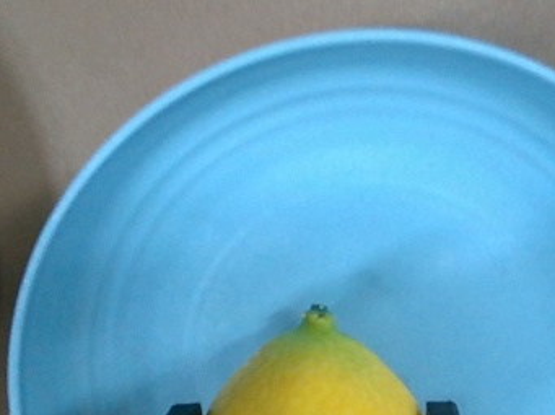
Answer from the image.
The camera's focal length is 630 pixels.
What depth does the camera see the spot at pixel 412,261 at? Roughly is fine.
17 cm
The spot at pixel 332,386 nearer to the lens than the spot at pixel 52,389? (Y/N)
Y
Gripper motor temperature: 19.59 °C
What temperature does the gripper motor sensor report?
19.59 °C
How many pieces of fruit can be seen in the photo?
One
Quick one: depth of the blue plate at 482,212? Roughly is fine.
16 cm
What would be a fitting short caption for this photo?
A lemon on a blue plate
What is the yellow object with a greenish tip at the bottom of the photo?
A lemon
